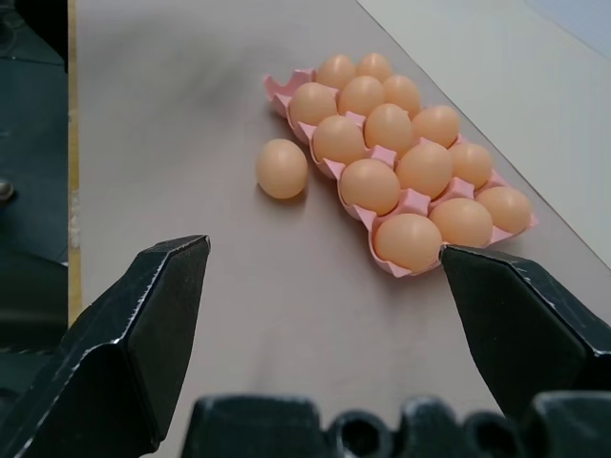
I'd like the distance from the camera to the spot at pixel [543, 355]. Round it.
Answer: Depth: 6 cm.
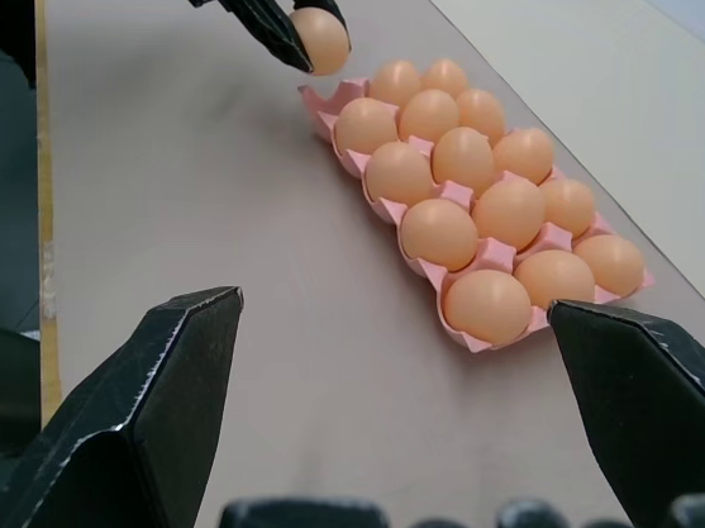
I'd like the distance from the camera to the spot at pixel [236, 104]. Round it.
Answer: Depth: 36 cm.
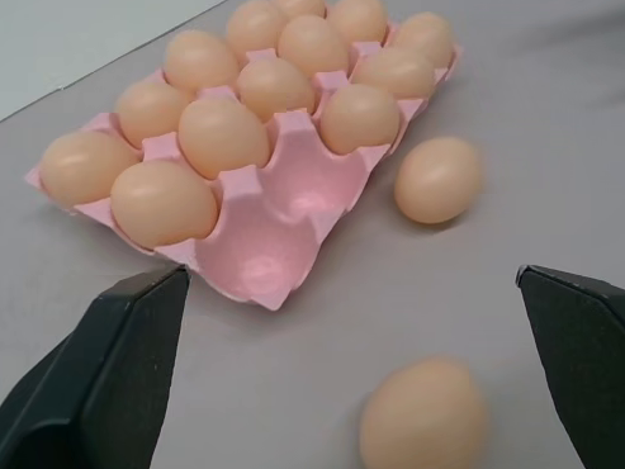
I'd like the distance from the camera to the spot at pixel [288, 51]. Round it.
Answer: Depth: 27 cm.
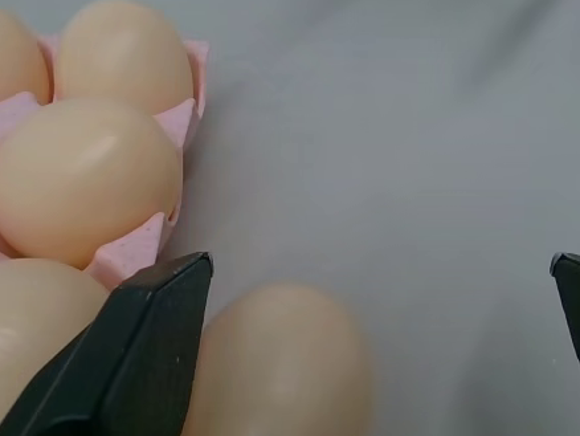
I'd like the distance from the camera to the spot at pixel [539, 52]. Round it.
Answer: Depth: 18 cm.
